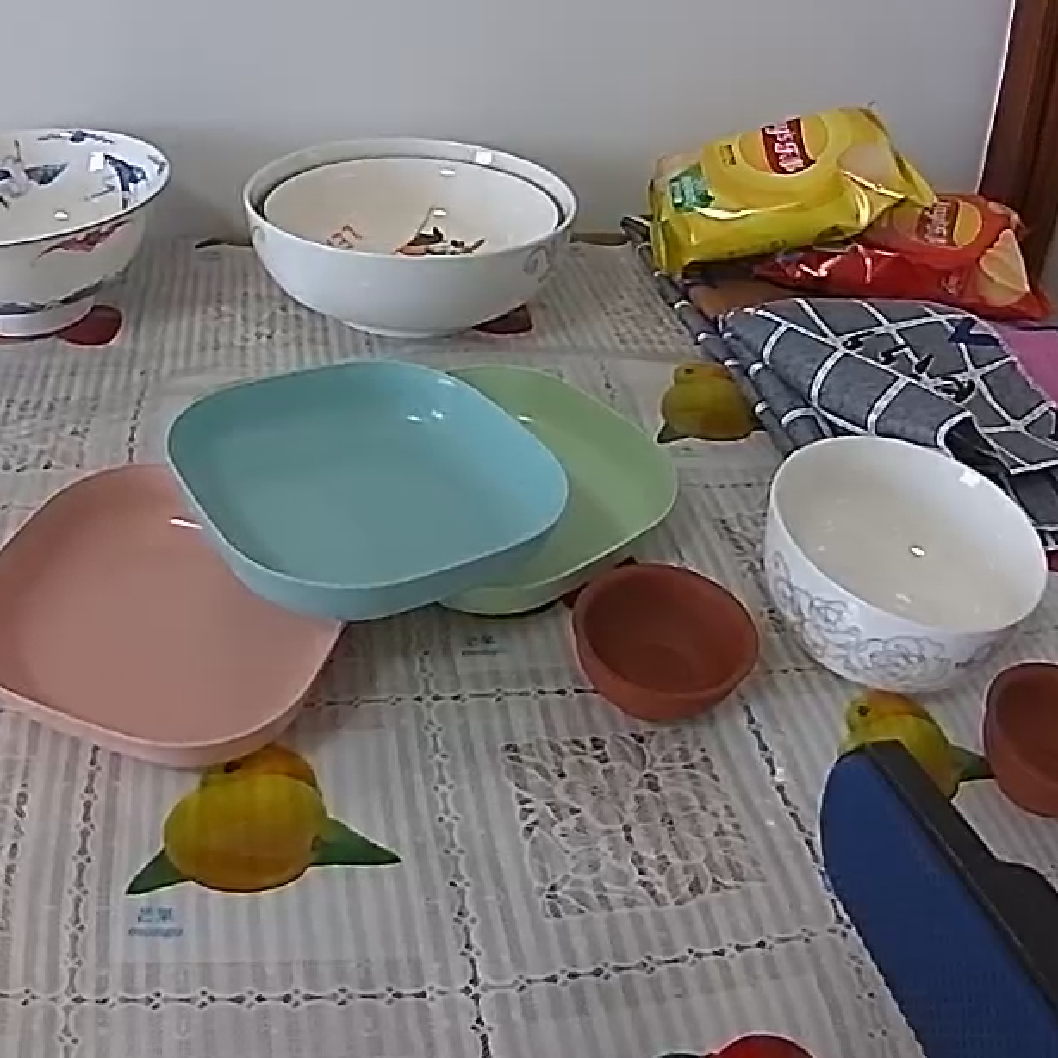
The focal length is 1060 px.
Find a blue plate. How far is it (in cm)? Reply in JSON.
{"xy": [366, 488], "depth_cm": 43.8}
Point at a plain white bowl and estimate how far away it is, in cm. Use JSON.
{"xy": [902, 559], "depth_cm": 42.0}
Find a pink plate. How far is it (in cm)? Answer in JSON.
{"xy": [107, 621], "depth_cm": 40.6}
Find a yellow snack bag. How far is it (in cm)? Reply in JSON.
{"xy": [788, 185], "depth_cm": 62.2}
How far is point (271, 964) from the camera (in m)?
0.295
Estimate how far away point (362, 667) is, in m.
0.400
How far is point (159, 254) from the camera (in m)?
0.698
